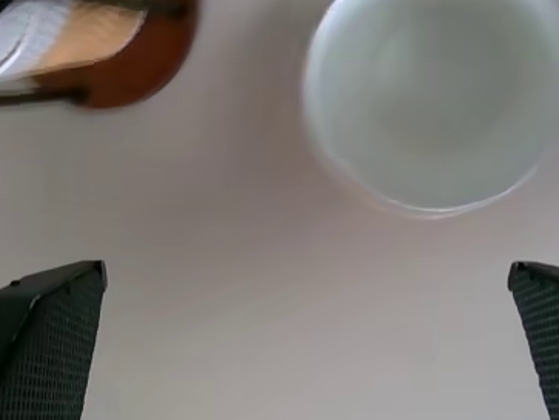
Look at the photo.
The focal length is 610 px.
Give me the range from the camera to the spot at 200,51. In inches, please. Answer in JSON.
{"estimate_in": 10.8}
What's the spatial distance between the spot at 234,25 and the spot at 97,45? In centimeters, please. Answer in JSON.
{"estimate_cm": 6.1}
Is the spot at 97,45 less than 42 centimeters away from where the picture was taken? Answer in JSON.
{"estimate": true}
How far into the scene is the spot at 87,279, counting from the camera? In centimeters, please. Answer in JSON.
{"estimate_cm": 9.2}
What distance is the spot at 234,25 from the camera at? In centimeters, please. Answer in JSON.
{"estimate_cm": 26.9}
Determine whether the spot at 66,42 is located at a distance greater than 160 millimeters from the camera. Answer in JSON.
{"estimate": true}
